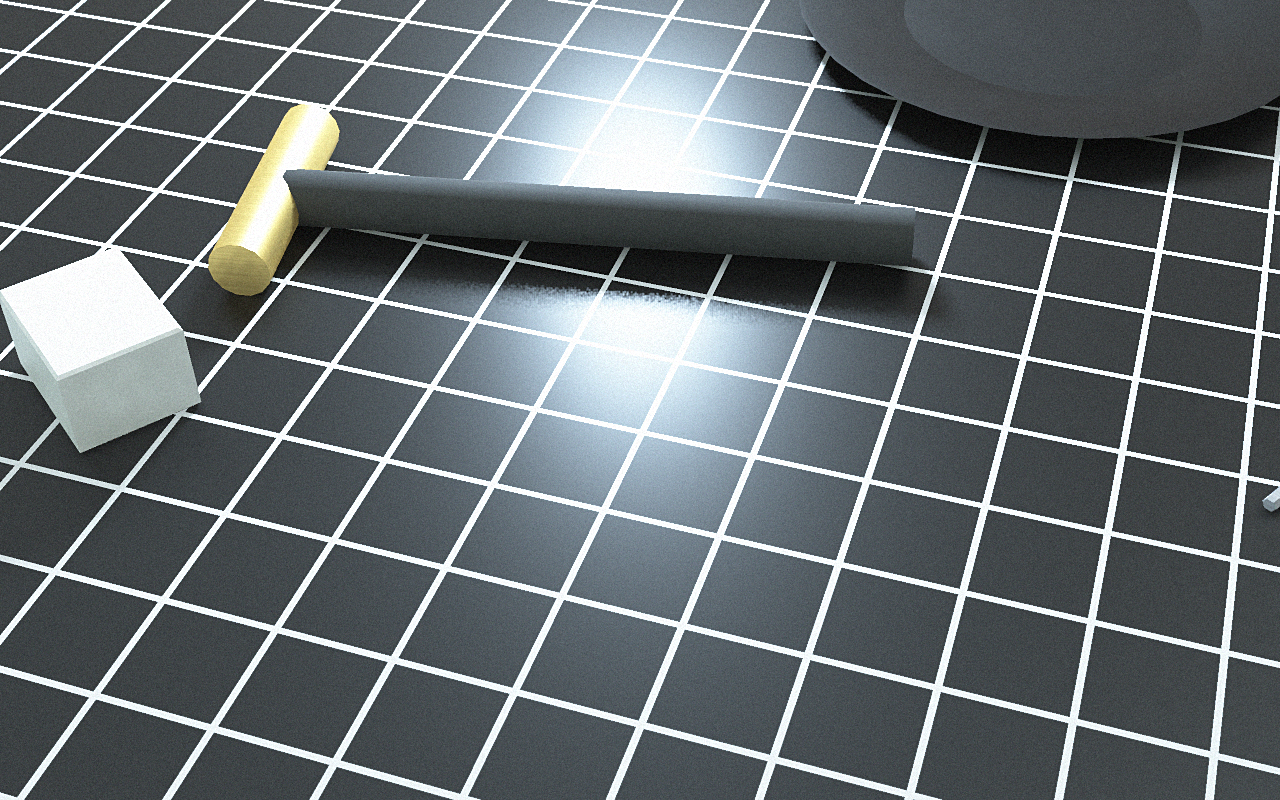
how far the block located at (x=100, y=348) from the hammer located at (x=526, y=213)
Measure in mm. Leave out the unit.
190
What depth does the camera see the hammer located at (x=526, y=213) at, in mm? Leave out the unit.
734
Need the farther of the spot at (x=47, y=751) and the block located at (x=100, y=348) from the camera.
block located at (x=100, y=348)
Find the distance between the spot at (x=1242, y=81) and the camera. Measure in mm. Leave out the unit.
817
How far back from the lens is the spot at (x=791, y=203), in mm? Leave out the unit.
727
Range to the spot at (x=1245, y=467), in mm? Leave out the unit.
638
